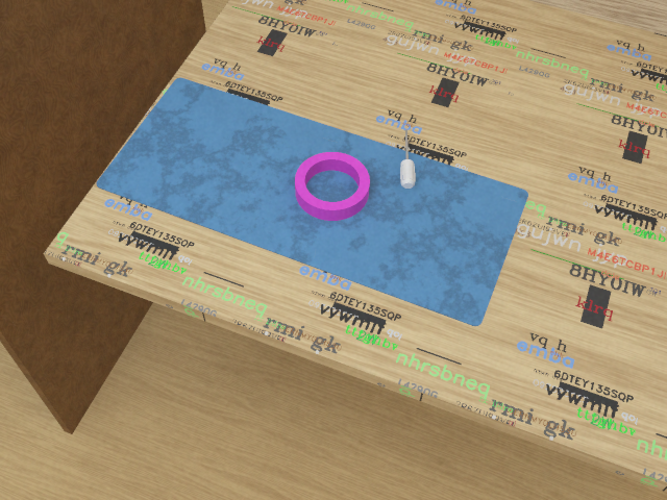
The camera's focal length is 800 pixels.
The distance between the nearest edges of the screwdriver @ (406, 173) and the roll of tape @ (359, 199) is 4 cm.
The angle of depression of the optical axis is 56°.
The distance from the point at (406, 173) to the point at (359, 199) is 9 cm.
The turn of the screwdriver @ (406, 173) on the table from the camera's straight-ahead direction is 0°.
